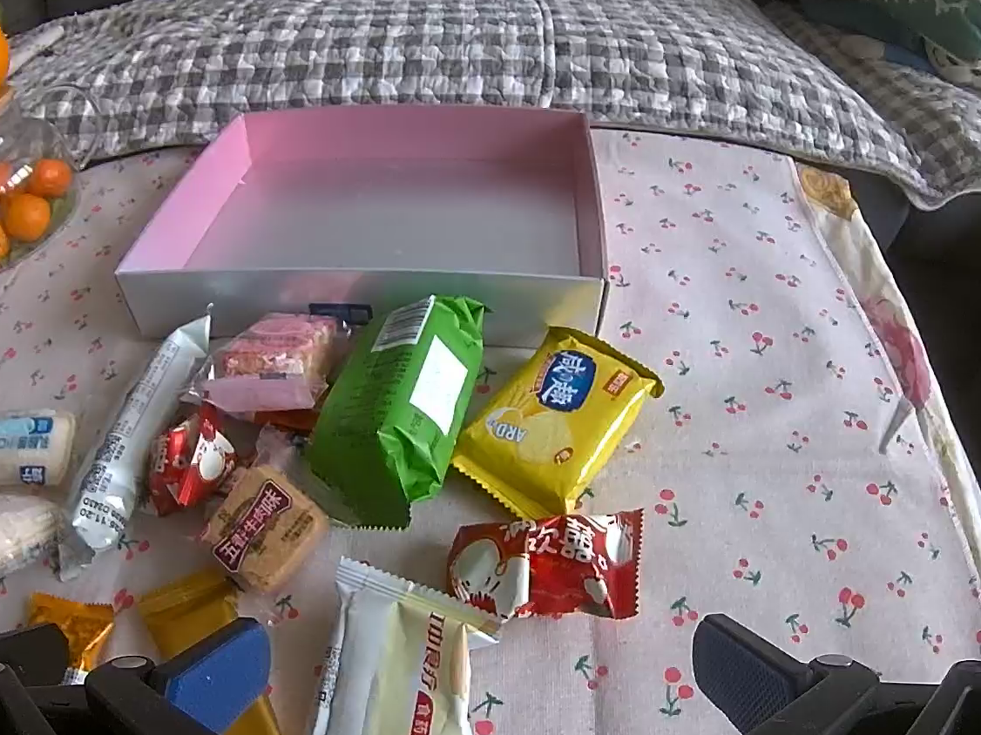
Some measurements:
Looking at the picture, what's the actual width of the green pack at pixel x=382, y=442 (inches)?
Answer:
I'd estimate 2.0 in.
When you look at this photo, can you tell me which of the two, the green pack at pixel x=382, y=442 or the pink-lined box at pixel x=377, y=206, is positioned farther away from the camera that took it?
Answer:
It's the pink-lined box.
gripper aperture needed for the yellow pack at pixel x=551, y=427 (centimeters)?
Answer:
It's about 5.3 cm across.
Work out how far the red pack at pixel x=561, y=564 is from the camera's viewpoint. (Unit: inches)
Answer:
The depth is 8.6 in.
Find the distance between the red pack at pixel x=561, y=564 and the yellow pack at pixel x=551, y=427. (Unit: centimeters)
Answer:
Estimated: 6.3 cm.
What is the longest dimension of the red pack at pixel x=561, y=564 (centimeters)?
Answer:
I'd put the red pack at pixel x=561, y=564 at 6.7 cm.
